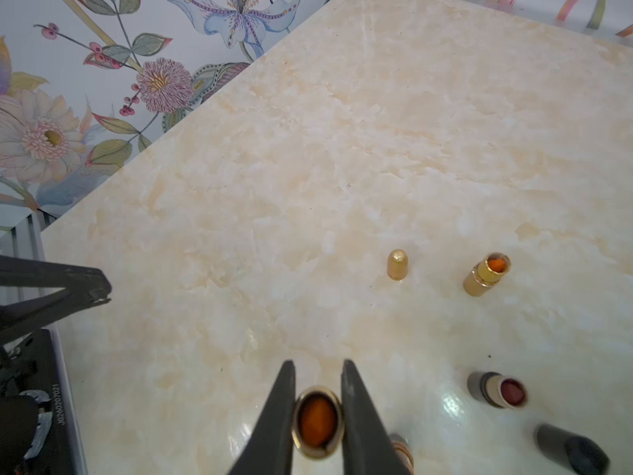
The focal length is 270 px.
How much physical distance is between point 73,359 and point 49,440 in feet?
0.233

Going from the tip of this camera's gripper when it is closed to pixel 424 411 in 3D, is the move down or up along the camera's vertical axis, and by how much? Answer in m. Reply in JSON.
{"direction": "down", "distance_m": 0.080}

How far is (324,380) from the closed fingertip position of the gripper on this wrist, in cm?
15.8

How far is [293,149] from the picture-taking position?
1.163 ft

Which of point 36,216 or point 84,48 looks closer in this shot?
point 84,48

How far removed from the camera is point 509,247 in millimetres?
245

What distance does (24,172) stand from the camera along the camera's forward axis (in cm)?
39.7

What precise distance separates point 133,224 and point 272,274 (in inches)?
8.99

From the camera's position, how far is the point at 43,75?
13.66 inches

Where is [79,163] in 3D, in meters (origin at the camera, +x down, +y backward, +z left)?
(-0.114, -0.434, 0.390)

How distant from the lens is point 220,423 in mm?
245

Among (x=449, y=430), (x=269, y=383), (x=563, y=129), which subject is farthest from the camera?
(x=563, y=129)

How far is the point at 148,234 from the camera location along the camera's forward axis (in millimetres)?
355

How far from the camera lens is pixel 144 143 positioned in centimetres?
47.6

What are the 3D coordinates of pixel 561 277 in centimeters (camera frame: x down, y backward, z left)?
(3.1, -22.7, -20.9)

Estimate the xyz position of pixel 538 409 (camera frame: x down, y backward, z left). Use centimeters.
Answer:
(11.7, -19.9, -16.3)

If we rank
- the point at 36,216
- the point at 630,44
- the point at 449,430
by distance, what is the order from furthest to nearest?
the point at 36,216 → the point at 630,44 → the point at 449,430

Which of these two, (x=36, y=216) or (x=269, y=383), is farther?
(x=36, y=216)

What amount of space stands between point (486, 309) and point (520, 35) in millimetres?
347

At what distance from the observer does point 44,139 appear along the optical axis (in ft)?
1.273

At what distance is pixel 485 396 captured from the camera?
0.180 m

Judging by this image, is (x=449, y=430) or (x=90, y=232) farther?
(x=90, y=232)

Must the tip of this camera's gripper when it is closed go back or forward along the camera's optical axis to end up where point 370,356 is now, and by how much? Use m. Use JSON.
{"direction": "forward", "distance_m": 0.141}

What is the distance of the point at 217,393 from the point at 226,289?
94mm

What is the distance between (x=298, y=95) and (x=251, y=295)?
28.2cm

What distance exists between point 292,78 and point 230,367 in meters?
0.385

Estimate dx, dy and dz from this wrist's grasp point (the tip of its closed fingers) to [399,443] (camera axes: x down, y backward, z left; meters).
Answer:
(0.094, -0.104, -0.060)
